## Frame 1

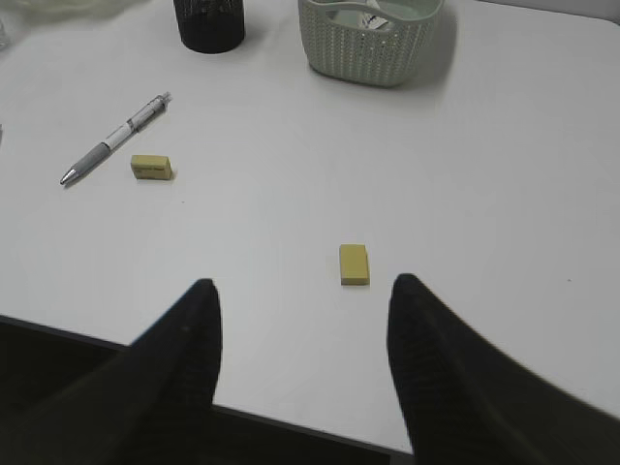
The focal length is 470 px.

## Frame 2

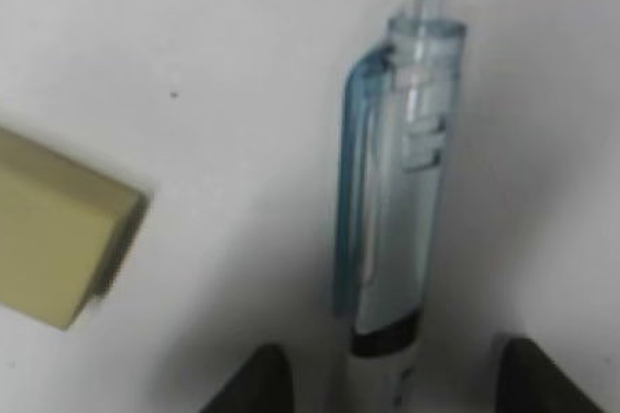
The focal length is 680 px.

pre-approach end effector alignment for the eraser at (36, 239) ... Left by 5 centimetres / up by 4 centimetres.
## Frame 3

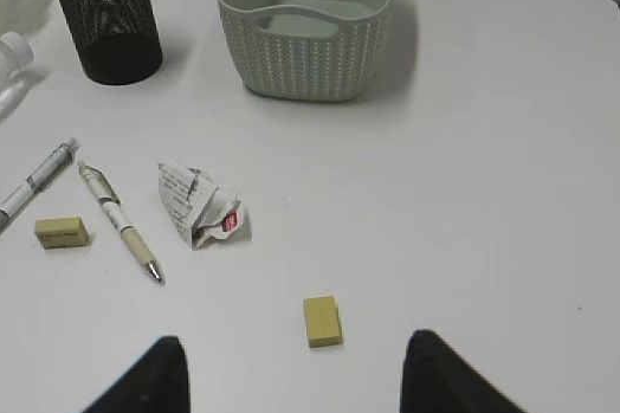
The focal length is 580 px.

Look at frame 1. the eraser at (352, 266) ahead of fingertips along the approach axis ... 23 centimetres.
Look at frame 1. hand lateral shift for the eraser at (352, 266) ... Right by 4 centimetres.
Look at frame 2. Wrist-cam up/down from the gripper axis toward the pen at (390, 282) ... Up.
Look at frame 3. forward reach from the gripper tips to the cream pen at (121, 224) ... 31 centimetres.
